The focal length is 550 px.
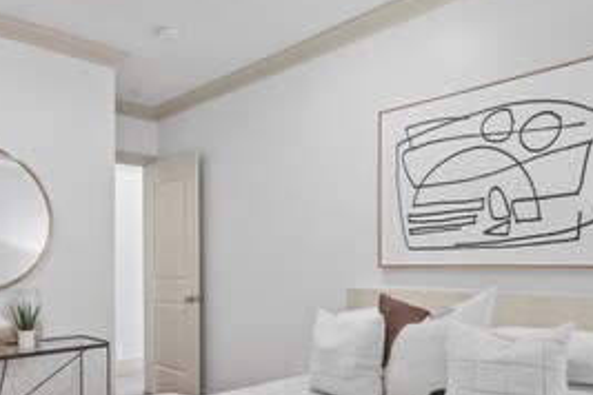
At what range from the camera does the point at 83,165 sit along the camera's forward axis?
11.2ft

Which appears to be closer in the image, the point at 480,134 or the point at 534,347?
the point at 534,347

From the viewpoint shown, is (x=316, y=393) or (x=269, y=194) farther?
(x=269, y=194)

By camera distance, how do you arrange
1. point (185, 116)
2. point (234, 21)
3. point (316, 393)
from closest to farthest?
point (316, 393) < point (234, 21) < point (185, 116)

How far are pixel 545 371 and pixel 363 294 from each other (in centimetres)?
138

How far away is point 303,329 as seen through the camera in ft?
11.4

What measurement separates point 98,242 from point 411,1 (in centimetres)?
232

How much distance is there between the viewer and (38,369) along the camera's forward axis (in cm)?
302

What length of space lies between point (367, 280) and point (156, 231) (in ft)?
7.17

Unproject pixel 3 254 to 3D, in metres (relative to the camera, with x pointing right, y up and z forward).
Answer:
(-1.73, -0.33, 2.98)

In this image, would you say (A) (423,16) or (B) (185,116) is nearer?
(A) (423,16)

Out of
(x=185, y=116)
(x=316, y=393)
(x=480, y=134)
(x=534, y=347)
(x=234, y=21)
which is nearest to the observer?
(x=534, y=347)

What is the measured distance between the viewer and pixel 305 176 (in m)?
3.60

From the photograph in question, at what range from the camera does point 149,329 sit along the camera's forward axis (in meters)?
4.62

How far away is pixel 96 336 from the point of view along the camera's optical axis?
3351 mm

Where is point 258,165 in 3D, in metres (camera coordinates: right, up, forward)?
(-0.30, 0.20, 3.90)

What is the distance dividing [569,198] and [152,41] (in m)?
2.50

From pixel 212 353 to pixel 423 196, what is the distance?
2.10 metres

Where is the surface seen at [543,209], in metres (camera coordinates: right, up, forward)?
(1.07, -0.08, 2.59)

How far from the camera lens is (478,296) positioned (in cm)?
247

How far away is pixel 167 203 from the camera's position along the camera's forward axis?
4.52 m

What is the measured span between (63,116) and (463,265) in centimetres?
251

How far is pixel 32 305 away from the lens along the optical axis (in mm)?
2975
